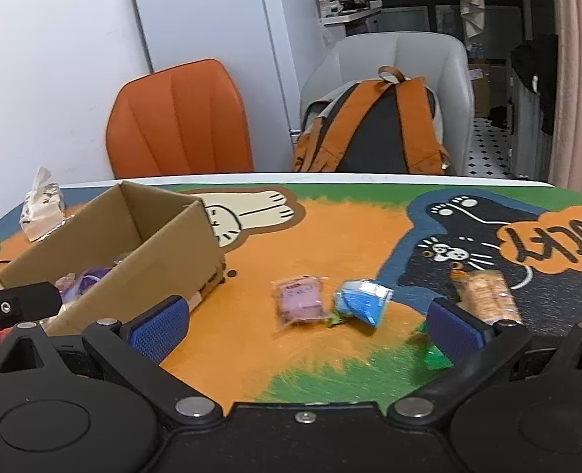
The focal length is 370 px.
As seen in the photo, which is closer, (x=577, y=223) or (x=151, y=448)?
(x=151, y=448)

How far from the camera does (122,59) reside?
109.7cm

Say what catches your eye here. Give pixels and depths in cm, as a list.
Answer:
- orange backpack [375, 130]: 77.0 cm
- brown biscuit packet [487, 295]: 28.1 cm
- pink packet [298, 298]: 33.1 cm
- open cardboard box [175, 250]: 33.0 cm
- blue packet [365, 300]: 31.1 cm
- orange chair [180, 120]: 114.8 cm

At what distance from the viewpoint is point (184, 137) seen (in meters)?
1.170

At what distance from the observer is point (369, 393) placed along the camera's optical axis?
0.264 m

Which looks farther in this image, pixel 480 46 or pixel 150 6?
pixel 480 46

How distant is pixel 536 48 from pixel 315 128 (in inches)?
49.88

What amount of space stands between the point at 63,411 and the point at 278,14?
1169 mm

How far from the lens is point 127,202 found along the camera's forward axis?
0.441 metres

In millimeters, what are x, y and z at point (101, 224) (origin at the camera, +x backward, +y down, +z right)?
(-416, -11, -233)

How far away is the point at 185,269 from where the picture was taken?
1.125 feet

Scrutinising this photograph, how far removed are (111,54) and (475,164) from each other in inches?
75.51

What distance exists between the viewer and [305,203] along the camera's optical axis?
20.19 inches

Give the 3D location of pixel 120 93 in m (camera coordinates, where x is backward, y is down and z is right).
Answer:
(-1.104, -0.472, -0.584)

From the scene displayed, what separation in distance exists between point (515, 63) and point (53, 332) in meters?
1.869

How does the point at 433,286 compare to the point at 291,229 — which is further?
the point at 291,229

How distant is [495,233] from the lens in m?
0.380

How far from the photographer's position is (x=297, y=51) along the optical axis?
111.6 cm
